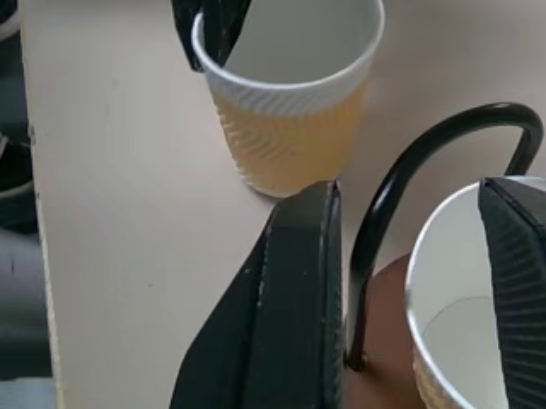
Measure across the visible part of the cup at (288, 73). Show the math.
True size ≈ 6.3 cm
Edges: (194, 50), (364, 93)
Apparent size = sqrt((364 - 194)^2 + (93 - 50)^2) = 175 px
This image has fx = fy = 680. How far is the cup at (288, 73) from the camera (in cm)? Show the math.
Depth = focal length * true size / apparent size = 680 * 6.3 / 175 = 24.5 cm
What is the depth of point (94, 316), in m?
0.279
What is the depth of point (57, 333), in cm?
27.7
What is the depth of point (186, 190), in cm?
30.9
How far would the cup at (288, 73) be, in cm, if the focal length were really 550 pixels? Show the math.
Depth = focal length * true size / apparent size = 550 * 6.3 / 175 = 19.8 cm
